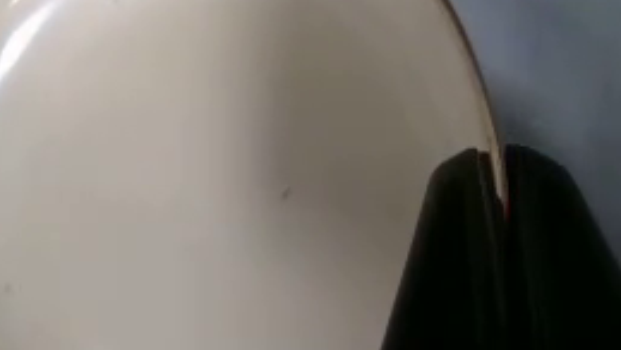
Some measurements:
How much farther into the scene does the point at (595, 58) lie than the bowl @ (133, 219)?
a) 4032 mm b) 2021 mm c) 1013 mm d) 508 mm
d
distance camera the point at (291, 44)
a) 228 mm b) 162 mm
b
The point at (25, 346) — depth?
a) 272 mm b) 399 mm c) 127 mm d) 186 mm
d
what is distance of the point at (248, 70) to the camera
a) 168 mm b) 370 mm
a
Measure the straight-line distance from the bowl @ (133, 219) to the point at (248, 70).
a) 43 mm b) 25 mm
a
What's the distance from my viewpoint to the point at (372, 99)?
a) 74 mm b) 35 mm c) 153 mm d) 17 mm
c
I want the one farther from the camera, the point at (346, 252) or the point at (34, 185).
a) the point at (34, 185) b) the point at (346, 252)
a
